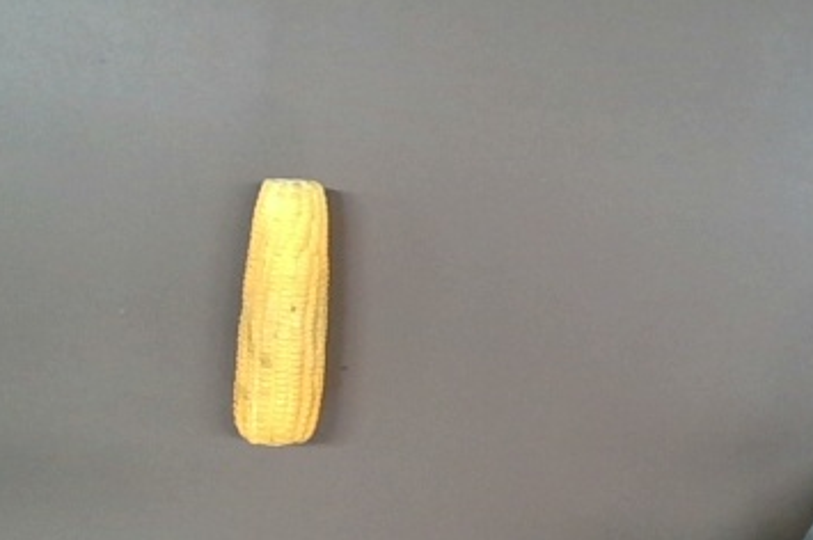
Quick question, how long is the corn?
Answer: 15.1 cm
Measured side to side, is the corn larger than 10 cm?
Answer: No
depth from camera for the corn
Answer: 49.8 cm
